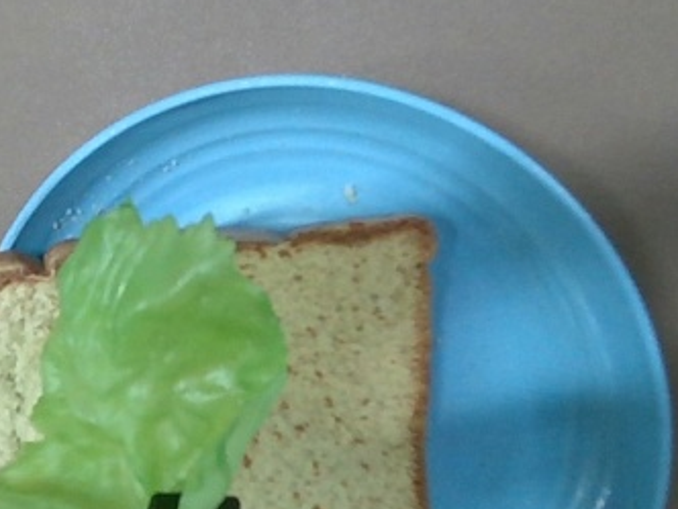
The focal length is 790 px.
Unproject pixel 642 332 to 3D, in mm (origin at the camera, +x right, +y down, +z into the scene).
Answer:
(76, 20, 208)

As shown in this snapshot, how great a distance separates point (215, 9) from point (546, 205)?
0.111 m

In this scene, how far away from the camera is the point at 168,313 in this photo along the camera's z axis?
15.5 cm

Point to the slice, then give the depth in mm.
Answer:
[335,399], 220 mm

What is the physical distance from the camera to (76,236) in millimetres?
232

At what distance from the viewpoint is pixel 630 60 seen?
0.737 feet

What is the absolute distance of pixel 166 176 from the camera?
23.0 centimetres

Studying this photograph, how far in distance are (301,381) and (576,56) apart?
0.385ft

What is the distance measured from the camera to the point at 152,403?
0.148 meters

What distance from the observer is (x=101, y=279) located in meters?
0.156

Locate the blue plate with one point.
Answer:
[554, 375]

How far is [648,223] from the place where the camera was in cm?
23.1

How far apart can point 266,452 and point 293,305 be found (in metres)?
0.043

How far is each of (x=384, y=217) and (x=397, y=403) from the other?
0.168ft

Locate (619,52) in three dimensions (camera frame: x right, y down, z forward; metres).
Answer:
(0.076, -0.055, 0.225)

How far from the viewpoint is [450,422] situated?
0.777 feet

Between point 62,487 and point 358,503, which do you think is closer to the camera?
point 62,487

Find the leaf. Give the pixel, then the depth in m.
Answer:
(146, 375), 0.150 m

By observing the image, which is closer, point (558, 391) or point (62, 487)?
point (62, 487)

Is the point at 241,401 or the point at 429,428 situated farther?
the point at 429,428
